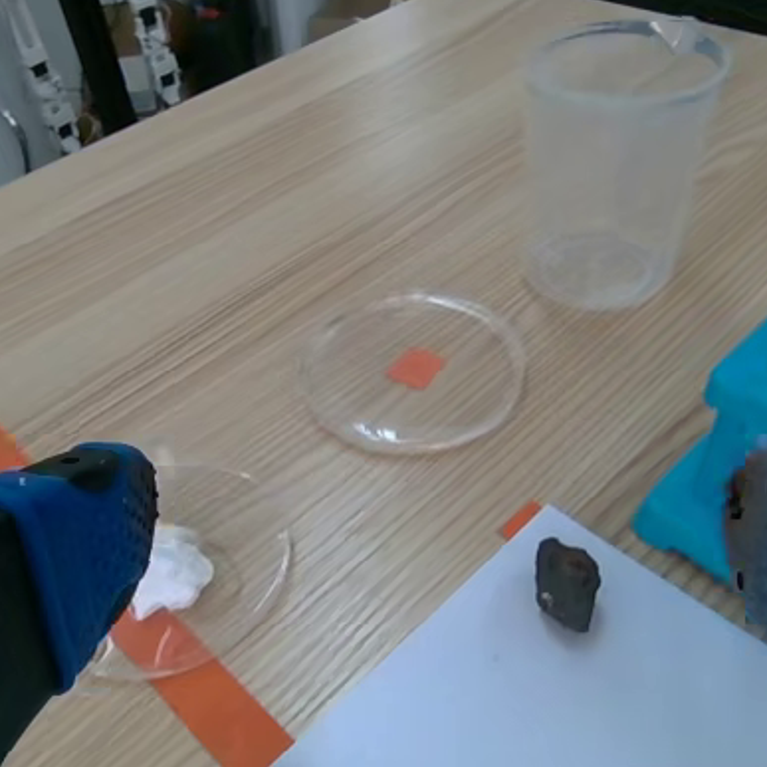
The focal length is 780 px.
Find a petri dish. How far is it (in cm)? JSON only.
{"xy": [415, 371], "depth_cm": 32.1}
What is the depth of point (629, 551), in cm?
25.6
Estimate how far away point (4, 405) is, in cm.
33.0
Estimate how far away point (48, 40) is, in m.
1.683
